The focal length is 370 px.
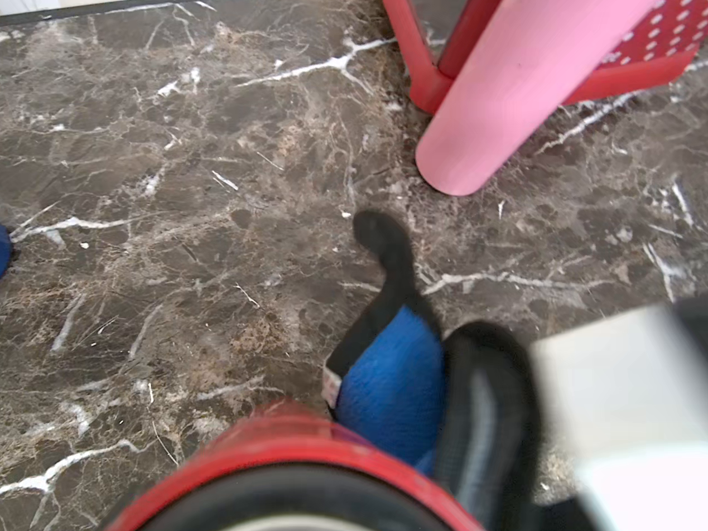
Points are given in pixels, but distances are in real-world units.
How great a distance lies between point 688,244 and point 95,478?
1.665 ft

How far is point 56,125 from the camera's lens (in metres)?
0.282

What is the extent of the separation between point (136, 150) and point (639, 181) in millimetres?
450

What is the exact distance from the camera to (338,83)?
364 millimetres

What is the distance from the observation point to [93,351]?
0.233 metres

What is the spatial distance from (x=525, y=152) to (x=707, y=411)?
358 mm

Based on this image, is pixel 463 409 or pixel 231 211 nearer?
pixel 463 409

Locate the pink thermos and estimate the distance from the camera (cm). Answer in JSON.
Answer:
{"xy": [536, 73], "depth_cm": 24.4}

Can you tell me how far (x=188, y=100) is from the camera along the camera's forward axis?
0.320m

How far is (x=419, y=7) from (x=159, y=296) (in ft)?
1.224

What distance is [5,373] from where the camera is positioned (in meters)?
0.214

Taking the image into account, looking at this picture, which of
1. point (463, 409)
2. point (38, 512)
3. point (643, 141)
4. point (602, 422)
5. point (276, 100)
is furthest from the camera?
point (643, 141)

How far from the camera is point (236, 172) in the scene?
308 mm

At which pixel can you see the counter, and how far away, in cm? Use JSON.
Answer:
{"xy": [101, 247], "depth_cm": 25.8}

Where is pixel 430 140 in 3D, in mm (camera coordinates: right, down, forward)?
(58, -93, 327)

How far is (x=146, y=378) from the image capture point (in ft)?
0.777

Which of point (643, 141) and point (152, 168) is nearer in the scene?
point (152, 168)

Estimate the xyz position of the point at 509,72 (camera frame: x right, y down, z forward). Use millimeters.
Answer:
(88, -106, 250)

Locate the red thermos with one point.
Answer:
[274, 438]

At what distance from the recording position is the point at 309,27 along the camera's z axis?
14.94 inches
